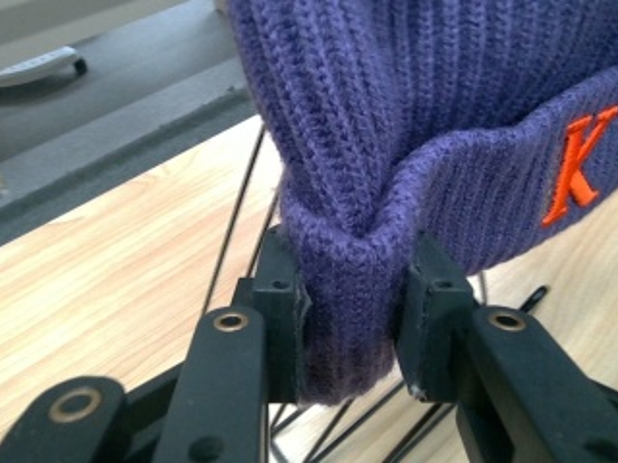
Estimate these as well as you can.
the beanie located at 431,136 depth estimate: 9 cm.
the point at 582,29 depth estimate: 9 cm.
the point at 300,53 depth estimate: 7 cm.
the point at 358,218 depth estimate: 8 cm.
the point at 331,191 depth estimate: 8 cm.
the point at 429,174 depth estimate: 8 cm.
